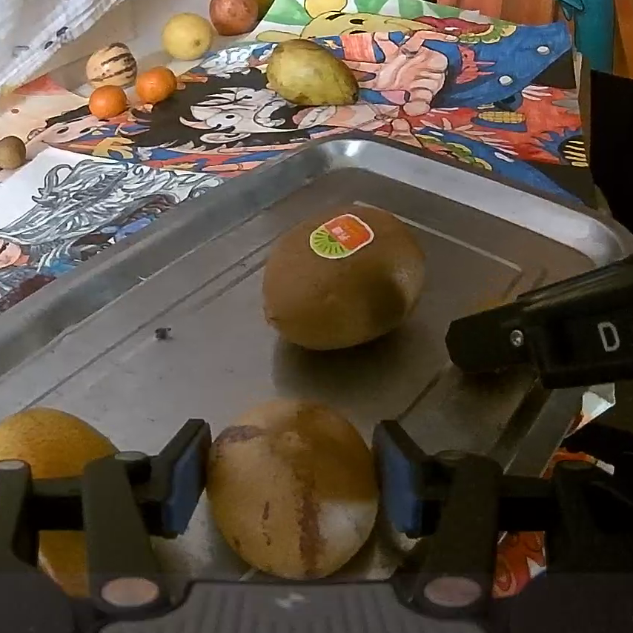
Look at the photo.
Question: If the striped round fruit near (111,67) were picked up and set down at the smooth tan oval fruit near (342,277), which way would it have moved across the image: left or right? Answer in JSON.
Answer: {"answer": "right"}

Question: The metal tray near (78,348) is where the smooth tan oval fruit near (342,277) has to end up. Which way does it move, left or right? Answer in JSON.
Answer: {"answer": "left"}

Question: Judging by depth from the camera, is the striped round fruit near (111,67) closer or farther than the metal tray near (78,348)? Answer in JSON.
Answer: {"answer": "farther"}

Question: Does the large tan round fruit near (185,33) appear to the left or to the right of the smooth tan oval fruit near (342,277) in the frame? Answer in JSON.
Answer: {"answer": "left"}

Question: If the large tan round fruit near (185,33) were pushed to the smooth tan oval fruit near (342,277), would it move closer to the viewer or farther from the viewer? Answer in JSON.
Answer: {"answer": "closer"}

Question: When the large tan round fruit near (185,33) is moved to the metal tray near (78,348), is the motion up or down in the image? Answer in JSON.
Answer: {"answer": "down"}

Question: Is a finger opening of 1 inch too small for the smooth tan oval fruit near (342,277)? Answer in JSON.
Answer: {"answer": true}

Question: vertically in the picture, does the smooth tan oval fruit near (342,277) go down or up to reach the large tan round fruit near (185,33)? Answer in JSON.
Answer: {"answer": "up"}

